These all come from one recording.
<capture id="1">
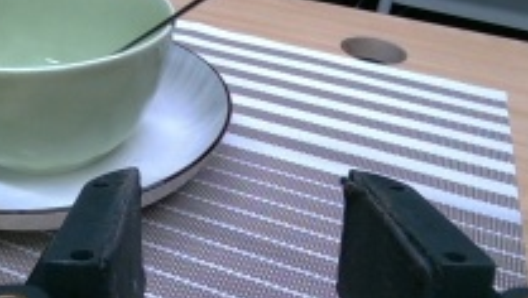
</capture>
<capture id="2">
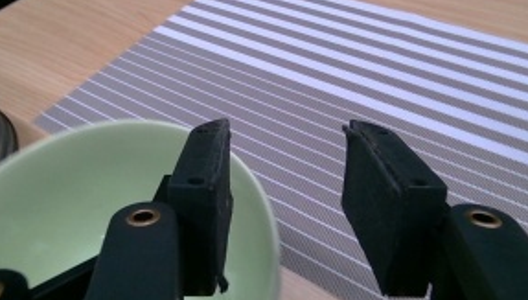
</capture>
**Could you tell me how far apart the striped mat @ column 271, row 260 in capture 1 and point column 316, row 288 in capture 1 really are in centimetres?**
2.2

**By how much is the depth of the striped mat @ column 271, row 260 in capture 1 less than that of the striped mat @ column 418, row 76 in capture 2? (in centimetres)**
11.6

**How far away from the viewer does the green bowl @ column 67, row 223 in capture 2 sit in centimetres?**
20.9

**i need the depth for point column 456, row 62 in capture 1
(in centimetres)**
43.3

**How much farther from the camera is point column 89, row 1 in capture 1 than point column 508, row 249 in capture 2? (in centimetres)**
21.8

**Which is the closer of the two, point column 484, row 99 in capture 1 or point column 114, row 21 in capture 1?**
point column 114, row 21 in capture 1

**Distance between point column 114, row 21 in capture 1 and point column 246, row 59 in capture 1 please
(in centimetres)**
12.9

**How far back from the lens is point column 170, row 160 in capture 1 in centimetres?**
26.3

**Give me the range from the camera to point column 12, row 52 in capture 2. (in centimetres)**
39.3

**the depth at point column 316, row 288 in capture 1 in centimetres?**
22.1

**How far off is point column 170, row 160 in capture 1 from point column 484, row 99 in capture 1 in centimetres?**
22.6

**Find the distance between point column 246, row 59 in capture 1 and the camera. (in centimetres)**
39.1

